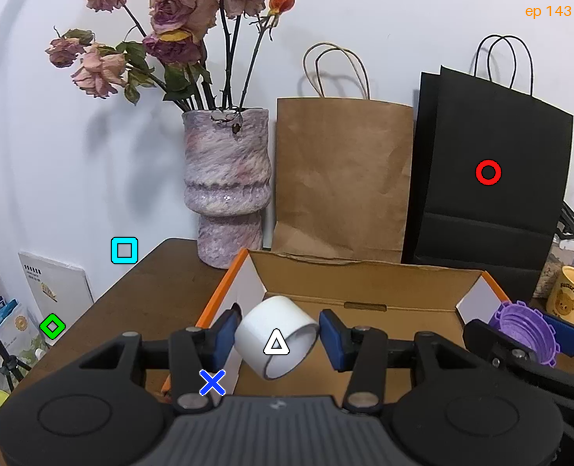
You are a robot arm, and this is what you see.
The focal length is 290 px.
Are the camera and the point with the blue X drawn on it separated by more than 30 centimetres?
no

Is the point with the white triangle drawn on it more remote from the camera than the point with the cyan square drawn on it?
no

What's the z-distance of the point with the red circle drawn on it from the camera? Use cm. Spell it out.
thirty-two centimetres

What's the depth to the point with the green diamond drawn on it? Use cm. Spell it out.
eighty-seven centimetres

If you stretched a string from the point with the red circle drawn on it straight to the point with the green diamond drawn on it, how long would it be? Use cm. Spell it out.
one hundred forty-four centimetres

